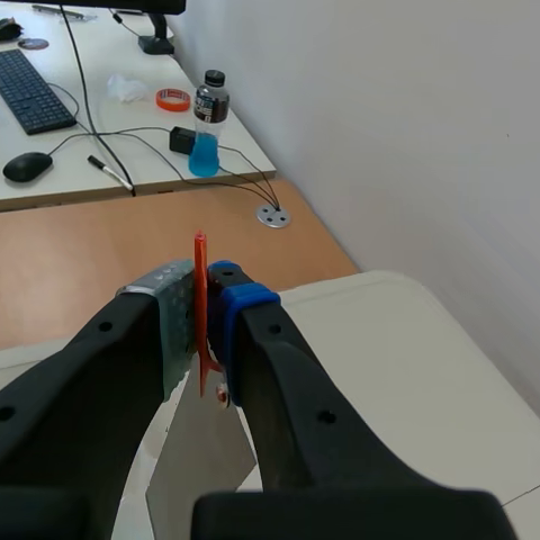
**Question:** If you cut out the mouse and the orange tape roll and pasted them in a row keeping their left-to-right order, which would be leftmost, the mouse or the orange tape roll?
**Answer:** the mouse

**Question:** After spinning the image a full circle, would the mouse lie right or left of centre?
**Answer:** left

